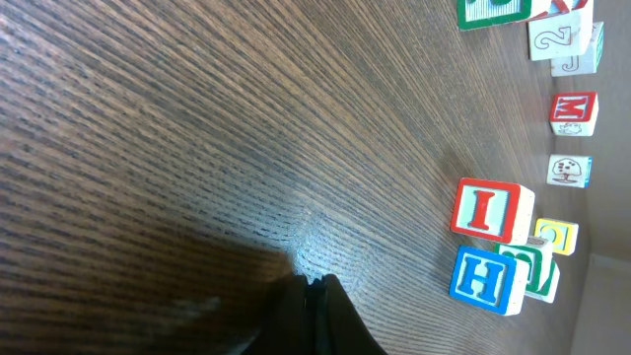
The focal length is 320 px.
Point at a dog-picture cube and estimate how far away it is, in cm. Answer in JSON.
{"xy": [568, 167], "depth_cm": 29.4}
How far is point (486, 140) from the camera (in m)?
0.19
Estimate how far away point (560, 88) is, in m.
0.30
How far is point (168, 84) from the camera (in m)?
0.07
